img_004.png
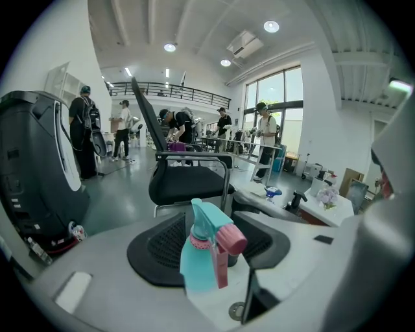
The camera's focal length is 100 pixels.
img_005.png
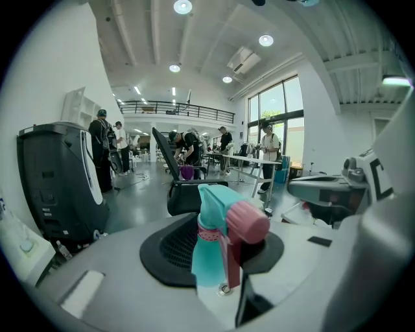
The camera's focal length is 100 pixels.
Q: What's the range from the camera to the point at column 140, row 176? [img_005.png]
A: Roughly 2.55 meters from the viewpoint.
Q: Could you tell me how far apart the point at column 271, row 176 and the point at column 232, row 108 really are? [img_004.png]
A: That's roughly 5.39 meters.
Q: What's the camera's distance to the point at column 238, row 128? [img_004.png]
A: 5.60 meters from the camera.
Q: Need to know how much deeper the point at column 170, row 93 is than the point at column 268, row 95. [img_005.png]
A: About 1.30 meters further away.
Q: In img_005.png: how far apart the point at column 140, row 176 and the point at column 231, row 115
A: Straight line: 6.58 meters.
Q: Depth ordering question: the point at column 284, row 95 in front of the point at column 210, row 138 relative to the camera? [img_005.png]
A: Yes
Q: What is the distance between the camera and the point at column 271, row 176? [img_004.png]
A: I'd estimate 2.40 meters.
